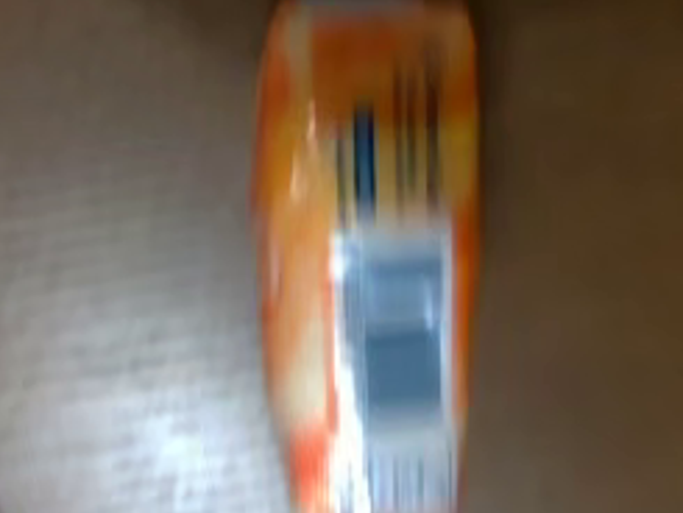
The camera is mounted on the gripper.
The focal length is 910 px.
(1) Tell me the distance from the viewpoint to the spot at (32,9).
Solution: ~156 mm
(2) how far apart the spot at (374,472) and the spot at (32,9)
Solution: ~97 mm
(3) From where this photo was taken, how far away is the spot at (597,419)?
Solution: ~187 mm
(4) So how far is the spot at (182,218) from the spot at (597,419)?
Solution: ~94 mm
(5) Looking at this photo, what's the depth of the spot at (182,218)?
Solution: ~169 mm
